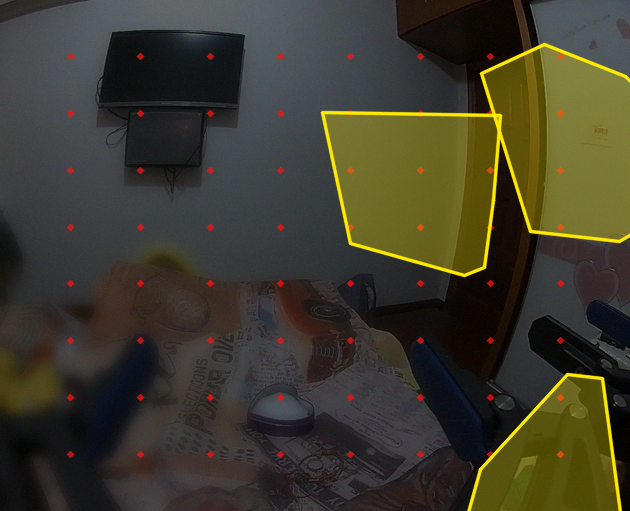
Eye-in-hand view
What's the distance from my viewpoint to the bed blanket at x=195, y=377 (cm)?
Around 48.5 centimeters
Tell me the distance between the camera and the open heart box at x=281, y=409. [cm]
Around 43.1 centimeters
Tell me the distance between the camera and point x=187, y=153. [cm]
Around 132.6 centimeters
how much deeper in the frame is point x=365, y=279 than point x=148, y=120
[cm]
Around 56.0 centimeters
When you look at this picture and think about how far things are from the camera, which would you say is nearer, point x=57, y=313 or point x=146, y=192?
Point x=57, y=313
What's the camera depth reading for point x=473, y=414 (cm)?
Around 7.1 centimeters
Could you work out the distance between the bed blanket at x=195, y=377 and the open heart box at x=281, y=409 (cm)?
Around 17.3 centimeters
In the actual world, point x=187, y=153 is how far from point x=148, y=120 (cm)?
Around 27.2 centimeters
